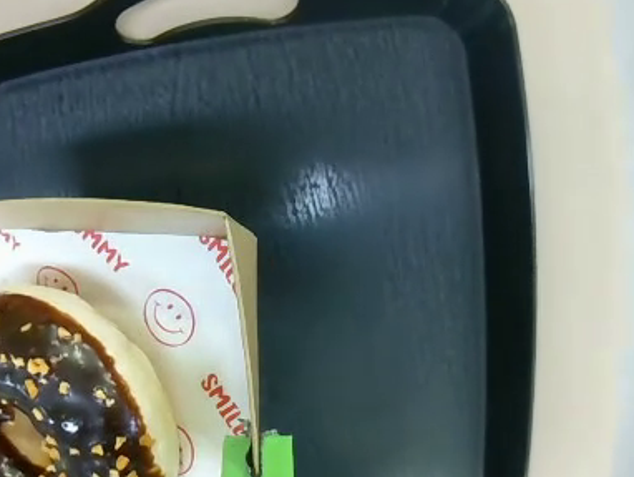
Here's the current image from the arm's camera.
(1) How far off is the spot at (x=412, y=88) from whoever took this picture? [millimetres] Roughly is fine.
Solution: 297
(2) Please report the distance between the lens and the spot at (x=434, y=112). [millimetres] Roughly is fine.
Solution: 301
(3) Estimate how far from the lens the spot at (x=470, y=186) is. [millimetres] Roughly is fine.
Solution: 310
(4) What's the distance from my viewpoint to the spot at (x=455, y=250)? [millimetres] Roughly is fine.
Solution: 315
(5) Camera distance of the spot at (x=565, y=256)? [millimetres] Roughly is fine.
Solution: 329
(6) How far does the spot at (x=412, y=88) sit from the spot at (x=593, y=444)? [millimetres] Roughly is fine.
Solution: 257
